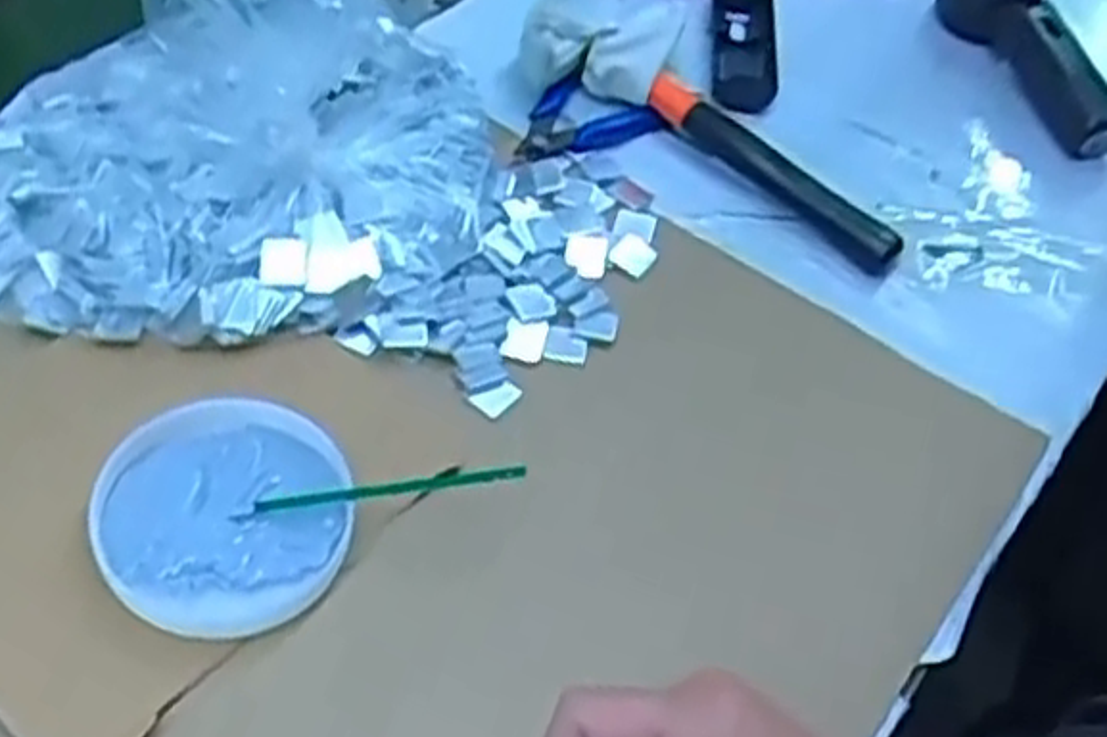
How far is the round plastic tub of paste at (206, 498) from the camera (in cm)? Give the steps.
Edges: (87, 518), (354, 518)
Actual size ≈ 10.7 cm
Size in the image = 354 - 87 = 267 px
Focal length ≈ 1260 px
Distance = focal length * actual size / size in the image = 1260 * 10.7 / 267 = 50.5 cm
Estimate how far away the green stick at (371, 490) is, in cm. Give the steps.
Edges: (247, 513), (527, 468)
Actual size ≈ 11.2 cm
Size in the image = sqrt((527 - 247)^2 + (513 - 468)^2) = 284 px
Distance = focal length * actual size / size in the image = 1260 * 11.2 / 284 = 49.7 cm
